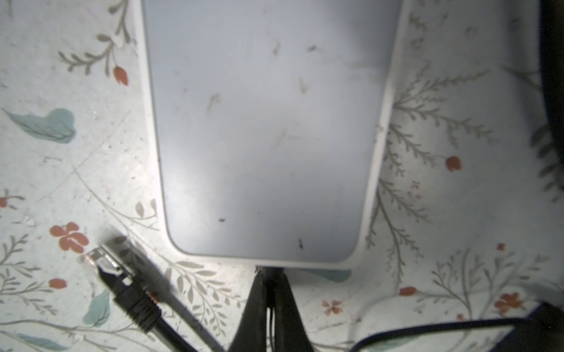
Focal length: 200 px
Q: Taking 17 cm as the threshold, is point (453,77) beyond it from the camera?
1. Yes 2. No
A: 2. No
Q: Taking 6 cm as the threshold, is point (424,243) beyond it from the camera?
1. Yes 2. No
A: 1. Yes
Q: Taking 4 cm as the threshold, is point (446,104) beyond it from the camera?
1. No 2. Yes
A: 2. Yes
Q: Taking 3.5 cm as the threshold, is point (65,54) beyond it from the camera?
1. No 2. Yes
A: 2. Yes
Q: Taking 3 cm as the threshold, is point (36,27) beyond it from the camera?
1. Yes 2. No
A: 1. Yes
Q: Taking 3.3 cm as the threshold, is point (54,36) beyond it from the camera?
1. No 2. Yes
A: 2. Yes
